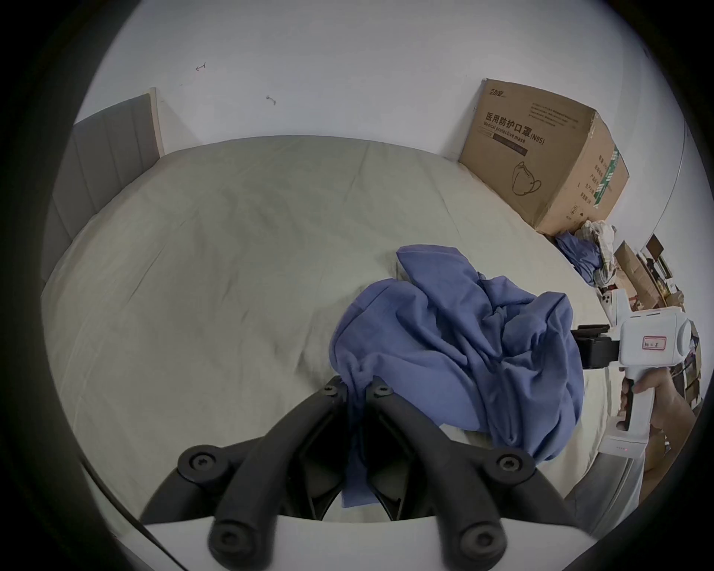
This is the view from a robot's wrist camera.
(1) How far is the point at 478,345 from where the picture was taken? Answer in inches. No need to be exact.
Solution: It's roughly 7in from the lens.
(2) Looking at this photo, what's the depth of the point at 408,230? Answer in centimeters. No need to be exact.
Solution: Depth: 34cm.
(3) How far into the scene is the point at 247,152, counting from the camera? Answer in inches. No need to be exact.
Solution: Close to 21in.
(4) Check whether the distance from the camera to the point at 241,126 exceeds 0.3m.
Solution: Yes
